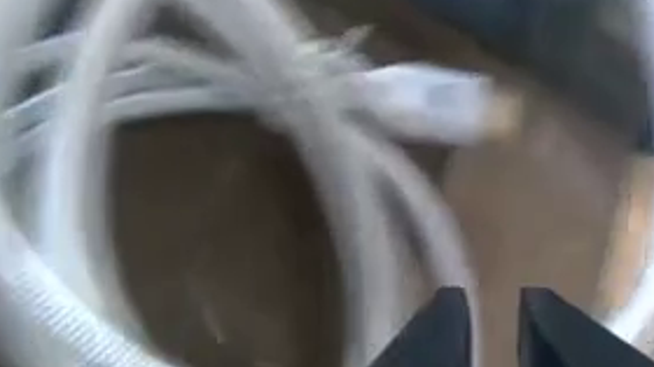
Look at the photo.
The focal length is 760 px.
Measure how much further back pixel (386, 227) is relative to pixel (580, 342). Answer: 4 inches
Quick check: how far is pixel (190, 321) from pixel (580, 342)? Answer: 5 inches
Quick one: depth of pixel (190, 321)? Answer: 8 inches
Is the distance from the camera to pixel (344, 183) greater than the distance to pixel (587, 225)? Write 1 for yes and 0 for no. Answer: 0
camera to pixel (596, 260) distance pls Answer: 9 inches
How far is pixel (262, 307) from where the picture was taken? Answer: 8 inches
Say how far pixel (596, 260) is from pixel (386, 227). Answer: 3 inches
